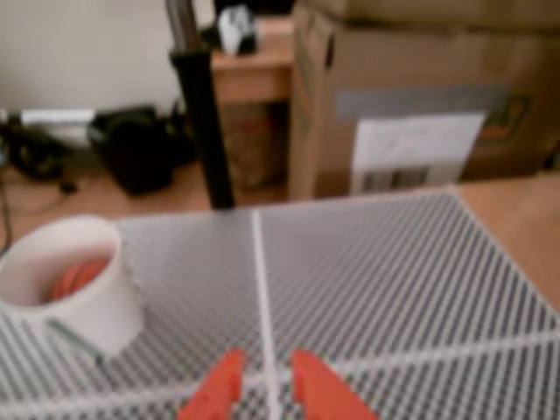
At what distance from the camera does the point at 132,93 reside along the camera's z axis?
1.188 m

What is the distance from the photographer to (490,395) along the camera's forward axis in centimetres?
23.2

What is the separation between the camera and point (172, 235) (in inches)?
14.20

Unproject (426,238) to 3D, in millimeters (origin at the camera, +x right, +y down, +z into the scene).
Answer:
(168, 26, 347)

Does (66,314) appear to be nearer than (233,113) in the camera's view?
Yes

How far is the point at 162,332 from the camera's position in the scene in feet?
0.903

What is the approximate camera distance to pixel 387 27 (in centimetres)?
40.0

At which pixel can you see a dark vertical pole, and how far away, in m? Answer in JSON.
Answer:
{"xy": [199, 114], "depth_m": 0.309}

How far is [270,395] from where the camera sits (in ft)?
0.772

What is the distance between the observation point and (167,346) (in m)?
0.266

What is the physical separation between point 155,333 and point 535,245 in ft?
1.343

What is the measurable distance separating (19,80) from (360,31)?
1.324m

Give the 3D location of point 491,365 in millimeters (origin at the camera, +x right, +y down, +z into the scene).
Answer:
(174, 123, 248)

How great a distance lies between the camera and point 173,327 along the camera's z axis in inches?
10.96

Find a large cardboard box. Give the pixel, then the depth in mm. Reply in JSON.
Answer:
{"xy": [420, 96], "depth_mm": 459}

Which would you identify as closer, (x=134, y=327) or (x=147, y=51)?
(x=134, y=327)

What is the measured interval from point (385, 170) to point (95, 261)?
46.2cm

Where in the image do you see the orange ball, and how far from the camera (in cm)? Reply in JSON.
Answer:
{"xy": [76, 278], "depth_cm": 25.3}

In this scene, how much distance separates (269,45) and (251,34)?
3.22 inches
